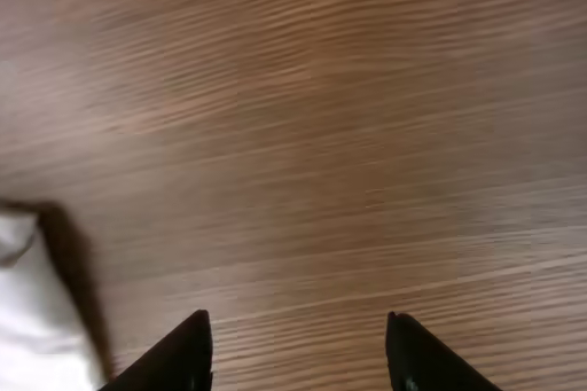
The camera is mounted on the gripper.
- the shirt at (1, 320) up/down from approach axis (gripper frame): down by 9.9 cm
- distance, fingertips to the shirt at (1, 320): 24.2 cm
